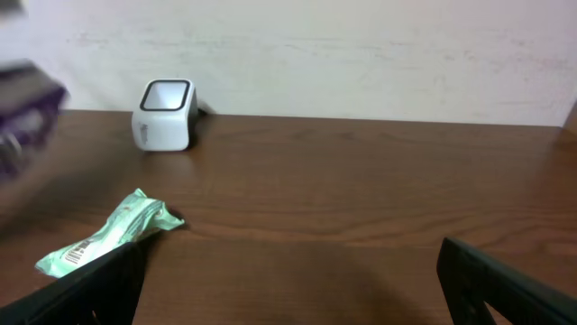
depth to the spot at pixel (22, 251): 0.299 metres.
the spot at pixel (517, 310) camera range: 0.065 metres.
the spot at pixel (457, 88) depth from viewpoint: 0.573 metres.
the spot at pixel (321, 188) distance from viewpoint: 0.404 metres.
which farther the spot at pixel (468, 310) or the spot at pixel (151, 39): The spot at pixel (151, 39).
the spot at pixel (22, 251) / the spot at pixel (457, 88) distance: 0.709 metres.
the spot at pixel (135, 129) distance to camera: 0.460 metres.
